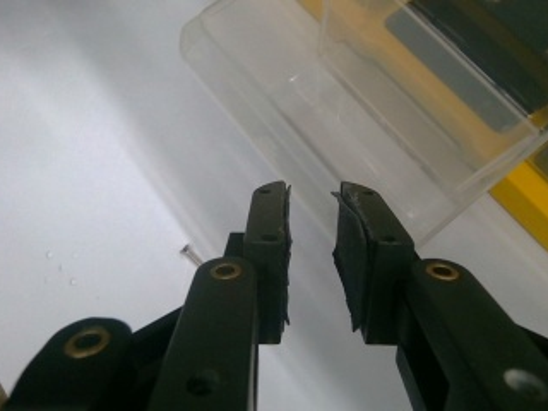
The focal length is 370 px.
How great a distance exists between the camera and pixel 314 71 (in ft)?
0.819

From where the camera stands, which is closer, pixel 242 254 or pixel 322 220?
pixel 242 254

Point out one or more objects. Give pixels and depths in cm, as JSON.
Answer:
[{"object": "drawer", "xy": [367, 120], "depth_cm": 23.9}]

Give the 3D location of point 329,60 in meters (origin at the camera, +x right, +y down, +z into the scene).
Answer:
(0.038, -0.098, 0.252)

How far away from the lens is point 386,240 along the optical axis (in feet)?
0.255

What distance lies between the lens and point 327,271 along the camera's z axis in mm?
214

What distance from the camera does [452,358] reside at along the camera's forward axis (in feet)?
0.178

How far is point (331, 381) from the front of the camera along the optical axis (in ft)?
0.652

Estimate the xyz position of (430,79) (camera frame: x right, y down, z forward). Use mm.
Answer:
(95, -76, 222)

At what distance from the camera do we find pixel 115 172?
232 millimetres

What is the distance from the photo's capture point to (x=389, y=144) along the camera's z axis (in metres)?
0.234

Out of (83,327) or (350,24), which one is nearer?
(83,327)

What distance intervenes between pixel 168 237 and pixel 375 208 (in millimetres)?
157

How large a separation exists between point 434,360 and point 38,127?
10.34 inches

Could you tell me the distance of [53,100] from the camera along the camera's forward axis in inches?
9.67

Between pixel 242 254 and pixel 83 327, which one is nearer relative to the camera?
pixel 83 327

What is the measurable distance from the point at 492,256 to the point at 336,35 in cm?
17.1

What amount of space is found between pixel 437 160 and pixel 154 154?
177mm
